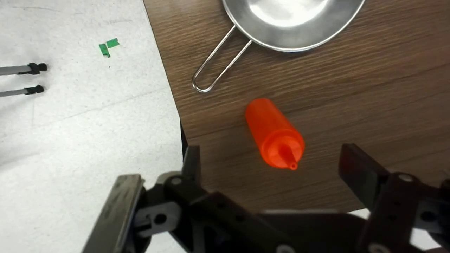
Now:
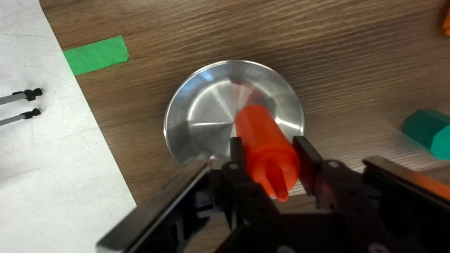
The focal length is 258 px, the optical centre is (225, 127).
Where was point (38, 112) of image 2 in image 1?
[42, 89]
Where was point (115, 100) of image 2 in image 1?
out of view
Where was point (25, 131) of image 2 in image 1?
[26, 111]
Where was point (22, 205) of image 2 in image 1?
[16, 195]
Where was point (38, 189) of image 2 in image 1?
[35, 177]
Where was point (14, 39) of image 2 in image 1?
[22, 12]
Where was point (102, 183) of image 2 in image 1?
[104, 169]
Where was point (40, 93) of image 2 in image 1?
[44, 69]
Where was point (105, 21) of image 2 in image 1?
out of view
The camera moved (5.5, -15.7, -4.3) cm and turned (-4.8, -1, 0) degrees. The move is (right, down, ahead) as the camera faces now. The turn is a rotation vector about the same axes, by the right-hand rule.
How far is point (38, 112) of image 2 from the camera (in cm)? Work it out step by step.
In image 1: (42, 89)
Lens distortion: small
Without the rotation = (42, 89) rotated by (4.8, 1, 0) degrees = (46, 67)
Shift in y = 67 - 112 = -45 px
Pixels from centre = 67 - 127 = -60 px
Depth = (focal length * move down - pixels from centre * move ahead) / shift = (258 * (-15.7) - (-60) * (-4.3)) / (-45) = (-4050.6 - 258) / (-45) = -4308.6 / (-45) = 95.7 cm
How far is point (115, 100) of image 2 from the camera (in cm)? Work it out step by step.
In image 1: out of view, so can't triangulate
Estimated depth: about 26.4 cm
